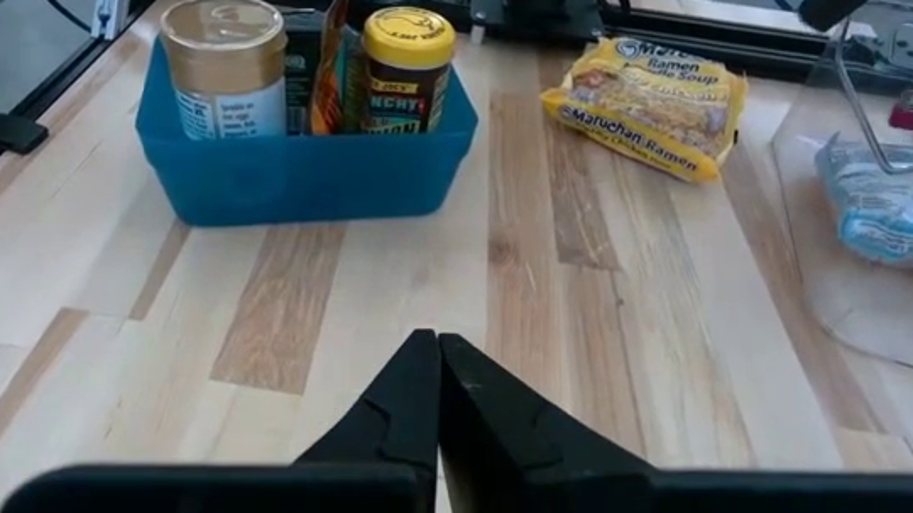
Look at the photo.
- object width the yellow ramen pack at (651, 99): 0.127 metres
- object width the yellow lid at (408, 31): 0.046 metres
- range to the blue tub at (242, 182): 0.304 metres
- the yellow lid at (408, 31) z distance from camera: 0.282 metres
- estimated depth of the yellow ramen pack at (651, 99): 0.395 metres
